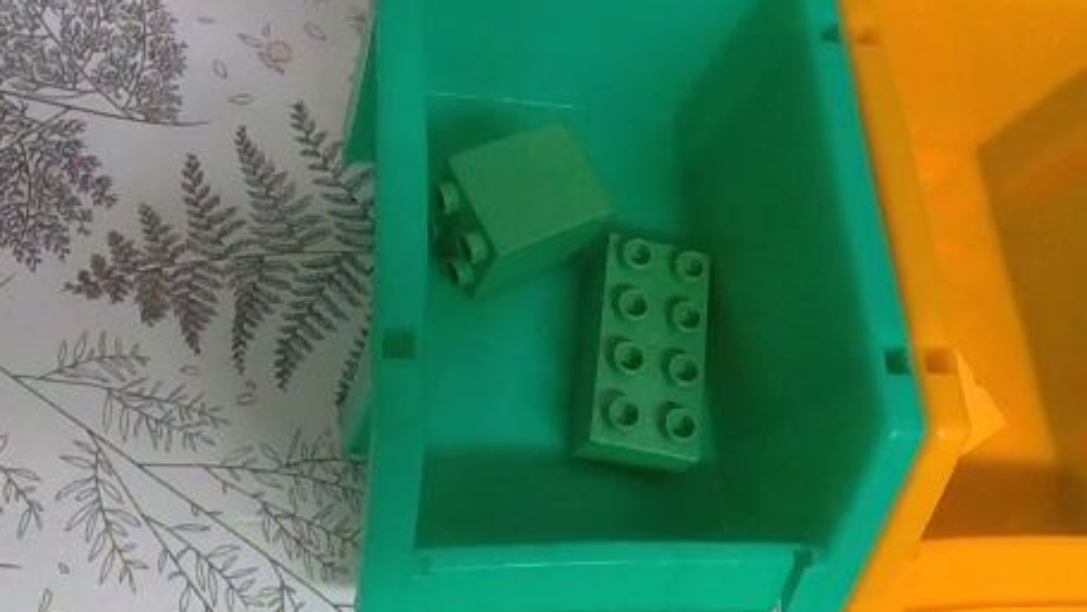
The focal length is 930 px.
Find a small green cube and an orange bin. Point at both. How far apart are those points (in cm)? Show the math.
Small green cube: pixel (519, 202), depth ≈ 25.4 cm
Orange bin: pixel (1028, 94), depth ≈ 30.3 cm
Gap across the image ≈ 17.7 cm
Depth gap = 30.3 - 25.4 = 4.9 cm
Distance = √(gap across the image² + depth gap²) = √(17.7² + 4.9²) = 18.4 cm
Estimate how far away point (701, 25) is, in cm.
26.7
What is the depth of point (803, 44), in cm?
23.7
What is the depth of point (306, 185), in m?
0.28
